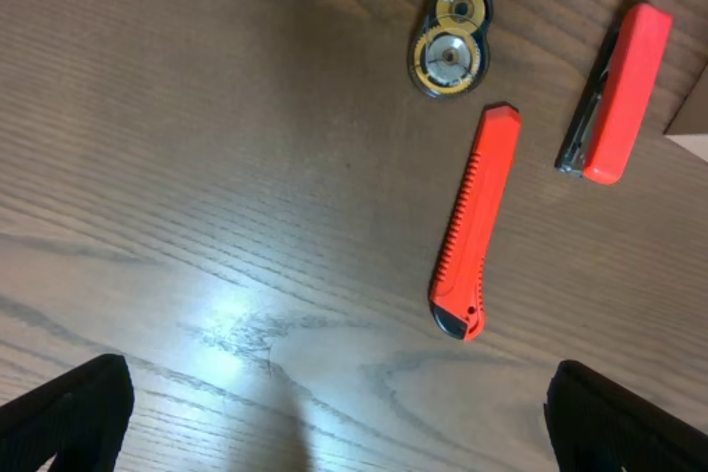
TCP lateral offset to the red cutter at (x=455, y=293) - 7.5 cm to the right
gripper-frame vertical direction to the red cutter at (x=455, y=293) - down
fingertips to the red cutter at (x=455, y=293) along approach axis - 16.4 cm
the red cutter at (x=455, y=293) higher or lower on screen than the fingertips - higher
